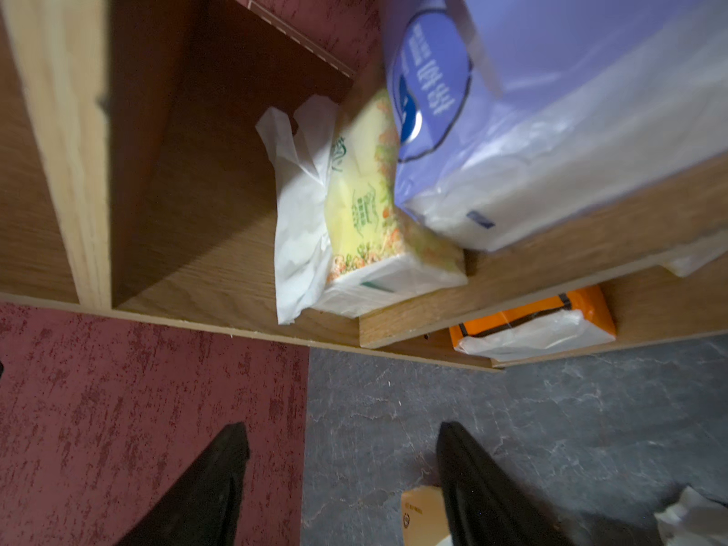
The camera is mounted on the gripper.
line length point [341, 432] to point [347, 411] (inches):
1.3
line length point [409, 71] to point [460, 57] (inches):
0.8
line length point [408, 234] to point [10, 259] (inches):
6.8
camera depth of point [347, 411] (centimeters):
49.1
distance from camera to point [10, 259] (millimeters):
119
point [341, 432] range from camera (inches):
19.3
